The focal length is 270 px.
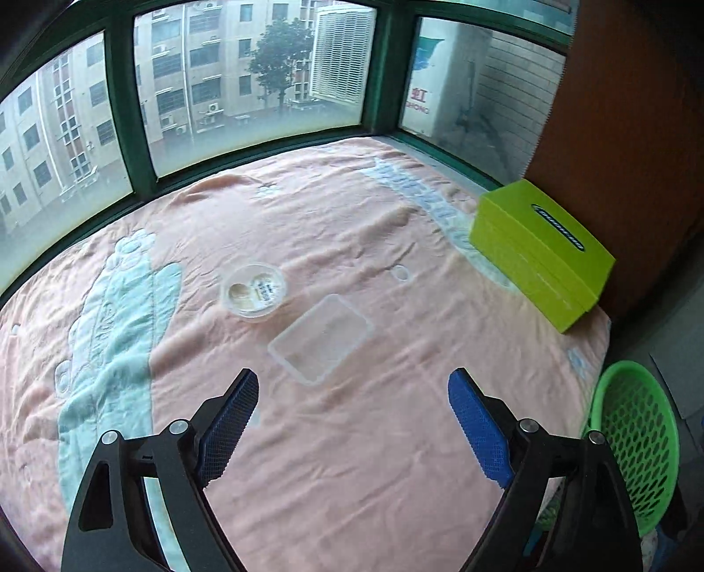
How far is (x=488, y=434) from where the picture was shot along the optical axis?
2.85 inches

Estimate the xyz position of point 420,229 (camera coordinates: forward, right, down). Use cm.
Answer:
(38.9, 10.4, -10.5)

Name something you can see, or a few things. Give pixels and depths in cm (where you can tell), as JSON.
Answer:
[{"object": "round lidded plastic cup", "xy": [254, 291], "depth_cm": 26.7}, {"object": "pink blanket", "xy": [352, 247], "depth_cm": 34.8}, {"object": "clear rectangular plastic tray", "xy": [321, 337]}]

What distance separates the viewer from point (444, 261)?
350 millimetres

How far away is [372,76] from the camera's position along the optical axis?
53.7cm

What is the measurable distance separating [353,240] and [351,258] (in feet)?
0.107

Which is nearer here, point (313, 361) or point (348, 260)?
point (313, 361)

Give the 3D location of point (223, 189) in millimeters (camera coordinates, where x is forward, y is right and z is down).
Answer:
(422, -230, -198)

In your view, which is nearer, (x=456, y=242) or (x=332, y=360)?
(x=332, y=360)

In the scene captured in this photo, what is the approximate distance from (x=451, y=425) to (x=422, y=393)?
4.2cm

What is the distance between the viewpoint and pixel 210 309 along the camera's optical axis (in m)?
0.270

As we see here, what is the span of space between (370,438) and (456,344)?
0.136 m

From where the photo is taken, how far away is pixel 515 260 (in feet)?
1.049

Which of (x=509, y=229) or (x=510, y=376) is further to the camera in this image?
(x=509, y=229)

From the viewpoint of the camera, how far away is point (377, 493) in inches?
7.04

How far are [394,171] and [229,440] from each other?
549 mm

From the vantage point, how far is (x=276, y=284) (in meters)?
0.267

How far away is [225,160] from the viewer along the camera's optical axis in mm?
486
